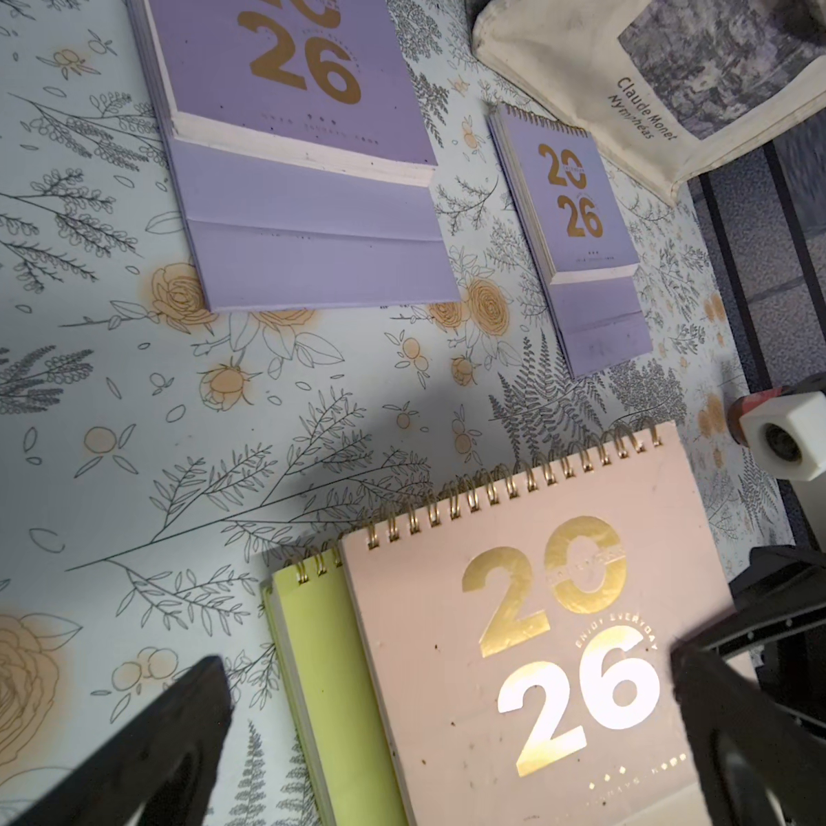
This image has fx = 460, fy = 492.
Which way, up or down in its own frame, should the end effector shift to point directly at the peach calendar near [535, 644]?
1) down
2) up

1

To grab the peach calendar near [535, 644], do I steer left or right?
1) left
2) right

2

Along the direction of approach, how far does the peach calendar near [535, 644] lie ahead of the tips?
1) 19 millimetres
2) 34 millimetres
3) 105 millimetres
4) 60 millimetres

4

